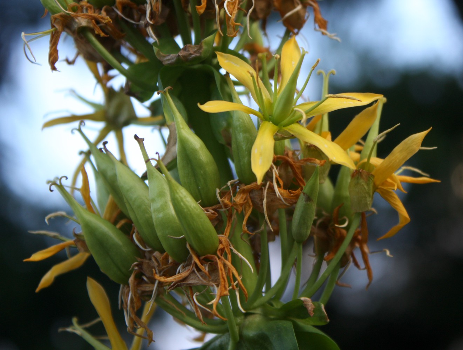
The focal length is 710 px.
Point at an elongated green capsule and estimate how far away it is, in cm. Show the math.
Location: (164, 211)
Edge pixels: (135, 135), (180, 261)
Size in the image = √((180 − 135)² + (261 − 135)²) = 134 px
Actual size ≈ 3.8 cm
Distance = focal length × actual size ÷ size in the image = 710 × 3.8 ÷ 134 = 20.1 cm
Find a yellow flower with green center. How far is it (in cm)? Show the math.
Location: (284, 106)
Edge pixels: (219, 63), (353, 164)
Size in the image = √((353 − 219)² + (164 − 63)²) = 168 px
Actual size ≈ 5.0 cm
Distance = focal length × actual size ÷ size in the image = 710 × 5.0 ÷ 168 = 21.1 cm
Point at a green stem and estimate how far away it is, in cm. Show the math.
Location: (262, 264)
Edge pixels: (251, 305), (261, 214)
Size in the image = √((261 − 251)² + (305 − 214)²) = 92 px
Actual size ≈ 2.8 cm
Distance = focal length × actual size ÷ size in the image = 710 × 2.8 ÷ 92 = 21.6 cm
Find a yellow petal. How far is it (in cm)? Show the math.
Location: (339, 102)
Edge pixels: (297, 107), (382, 95)
Size in the image = √((382 − 297)² + (107 − 95)²) = 86 px
Actual size ≈ 2.6 cm
Distance = focal length × actual size ÷ size in the image = 710 × 2.6 ÷ 86 = 21.5 cm
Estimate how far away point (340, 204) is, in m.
0.240
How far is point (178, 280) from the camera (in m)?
0.201
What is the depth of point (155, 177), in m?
0.204
